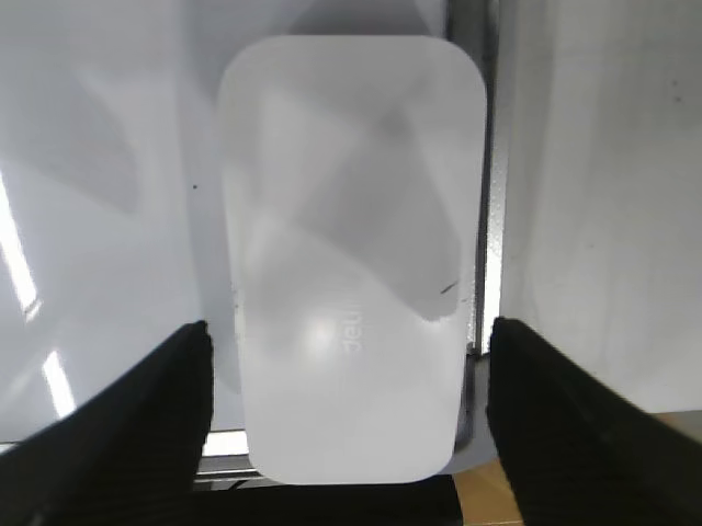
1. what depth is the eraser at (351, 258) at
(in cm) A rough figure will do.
14
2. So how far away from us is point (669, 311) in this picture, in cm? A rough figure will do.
19
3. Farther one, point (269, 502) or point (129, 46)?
point (269, 502)
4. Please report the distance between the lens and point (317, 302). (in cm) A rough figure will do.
15
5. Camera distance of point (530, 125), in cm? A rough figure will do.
17
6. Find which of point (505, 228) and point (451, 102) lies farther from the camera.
point (505, 228)
